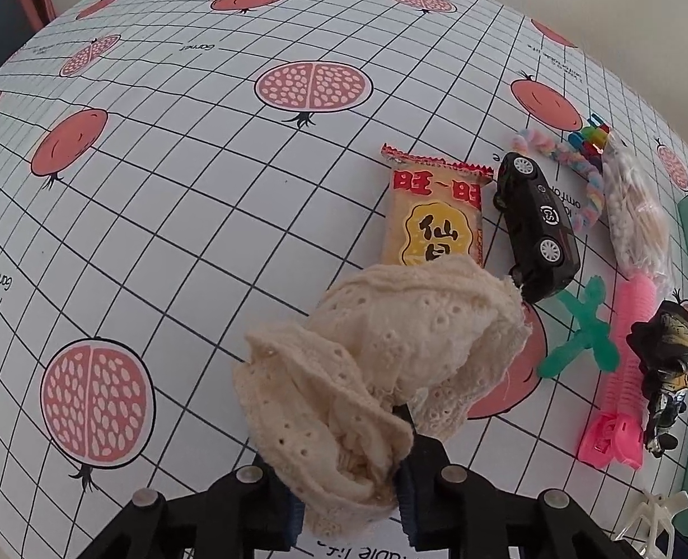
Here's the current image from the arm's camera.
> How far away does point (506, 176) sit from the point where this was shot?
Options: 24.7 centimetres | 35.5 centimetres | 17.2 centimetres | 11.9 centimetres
17.2 centimetres
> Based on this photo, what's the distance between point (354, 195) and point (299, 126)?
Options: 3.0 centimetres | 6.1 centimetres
6.1 centimetres
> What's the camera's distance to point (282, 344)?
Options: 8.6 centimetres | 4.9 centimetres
8.6 centimetres
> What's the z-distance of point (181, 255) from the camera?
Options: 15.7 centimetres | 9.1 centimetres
15.7 centimetres
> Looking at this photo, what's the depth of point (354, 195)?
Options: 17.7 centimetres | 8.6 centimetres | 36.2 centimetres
17.7 centimetres
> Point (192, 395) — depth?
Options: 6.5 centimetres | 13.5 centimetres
13.5 centimetres
